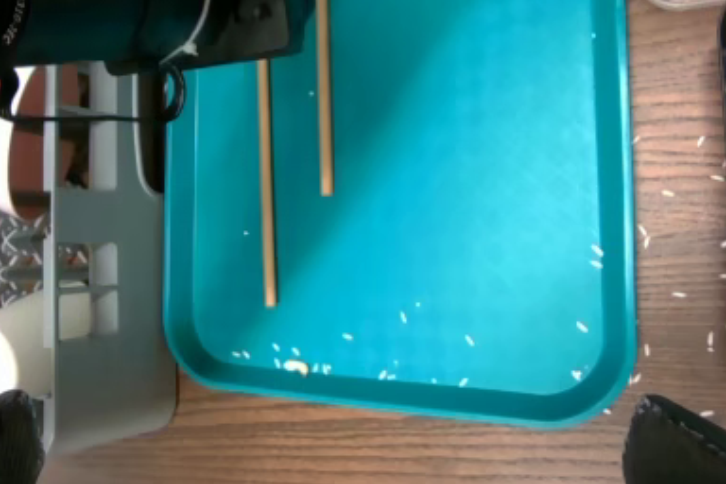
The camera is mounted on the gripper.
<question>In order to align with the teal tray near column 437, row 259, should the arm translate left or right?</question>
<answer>right</answer>
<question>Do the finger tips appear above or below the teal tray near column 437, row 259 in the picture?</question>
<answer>below</answer>
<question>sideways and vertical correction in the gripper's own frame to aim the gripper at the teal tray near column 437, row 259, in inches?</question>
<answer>right by 2.5 in, down by 4.4 in</answer>
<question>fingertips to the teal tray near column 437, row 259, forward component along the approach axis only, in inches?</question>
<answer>9.6 in</answer>
